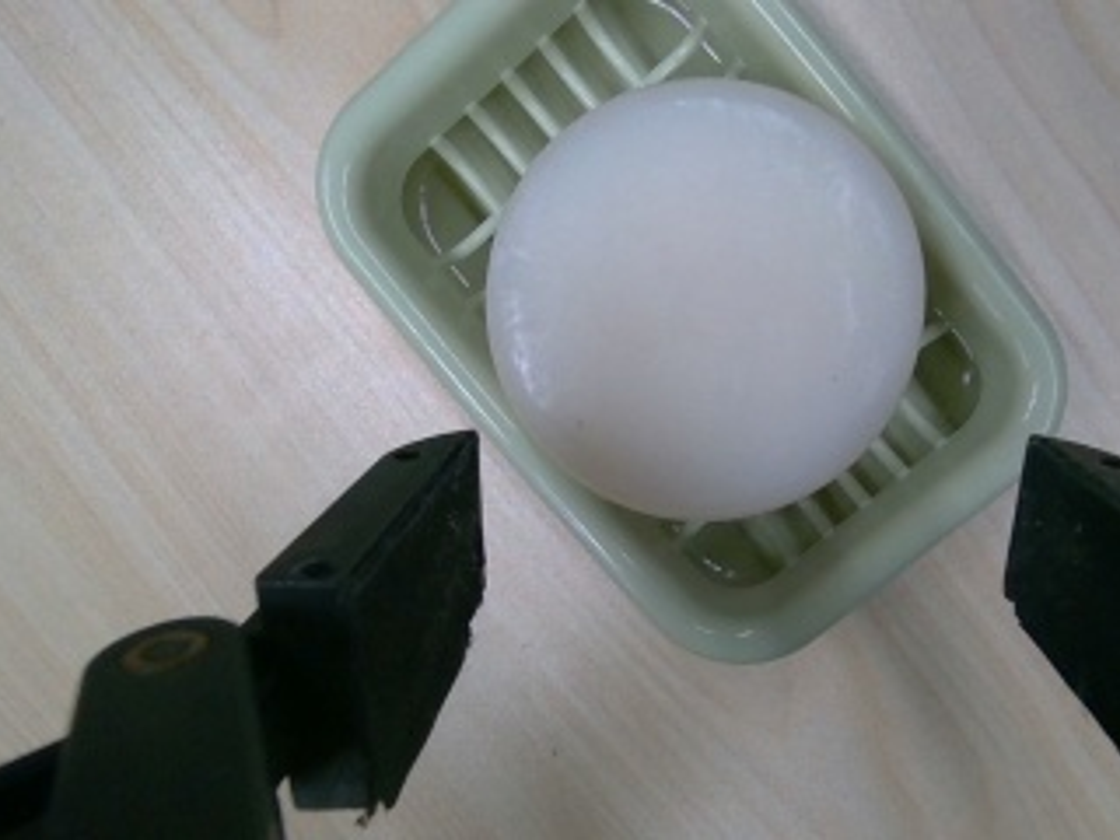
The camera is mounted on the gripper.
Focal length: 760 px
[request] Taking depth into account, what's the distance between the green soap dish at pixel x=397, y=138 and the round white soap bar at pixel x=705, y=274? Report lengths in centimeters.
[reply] 6.4 cm.
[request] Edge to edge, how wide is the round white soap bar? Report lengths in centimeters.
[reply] 6.2 cm.
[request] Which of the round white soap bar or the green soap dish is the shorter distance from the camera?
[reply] The round white soap bar.
